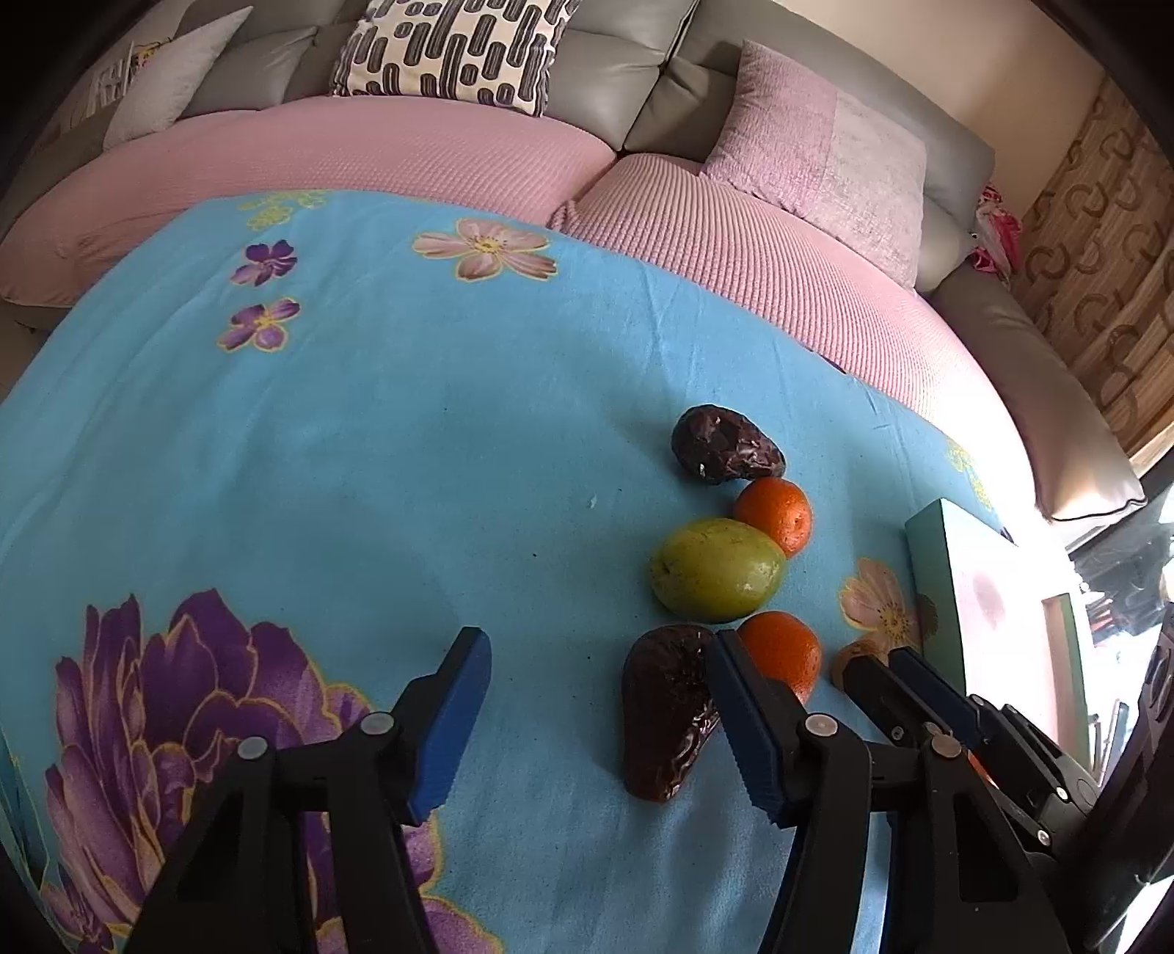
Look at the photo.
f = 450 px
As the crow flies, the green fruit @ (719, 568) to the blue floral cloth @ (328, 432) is 15.0 cm.
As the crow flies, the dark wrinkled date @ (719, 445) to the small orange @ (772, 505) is 3.2 cm.
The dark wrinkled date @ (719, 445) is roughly 2.9 cm across.
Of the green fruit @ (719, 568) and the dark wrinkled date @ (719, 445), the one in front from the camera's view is the green fruit.
